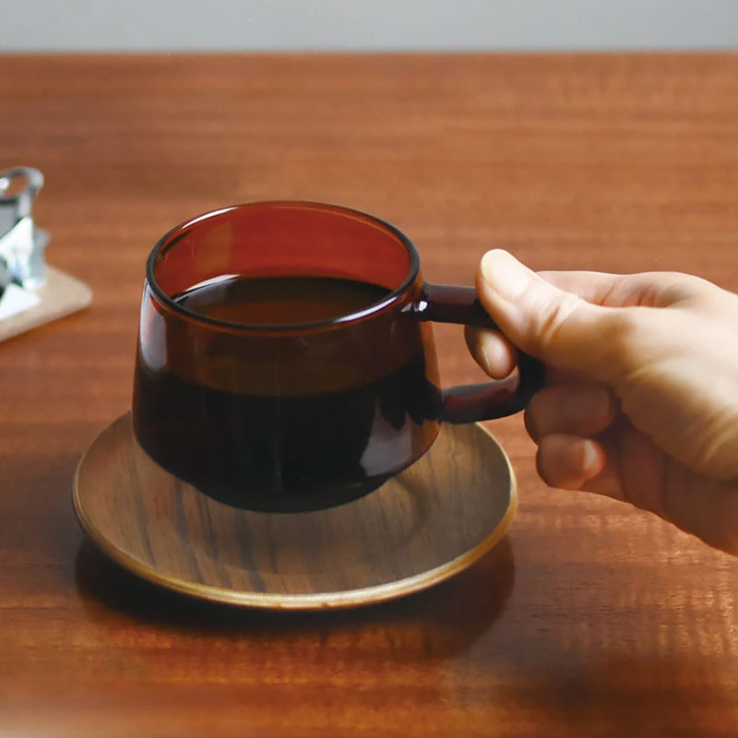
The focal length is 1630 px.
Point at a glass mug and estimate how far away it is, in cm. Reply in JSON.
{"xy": [299, 357], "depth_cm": 45.2}
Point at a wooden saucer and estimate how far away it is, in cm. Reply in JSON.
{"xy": [299, 542], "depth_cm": 49.7}
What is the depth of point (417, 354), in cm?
48.0
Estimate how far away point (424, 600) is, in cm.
48.8
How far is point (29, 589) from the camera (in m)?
0.493
